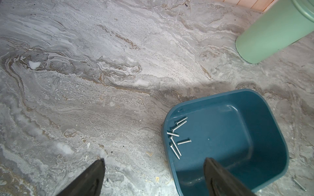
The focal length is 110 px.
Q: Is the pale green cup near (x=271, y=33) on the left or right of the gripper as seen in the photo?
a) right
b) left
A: a)
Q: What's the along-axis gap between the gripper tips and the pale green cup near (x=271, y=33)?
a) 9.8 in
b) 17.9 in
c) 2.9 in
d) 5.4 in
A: a)
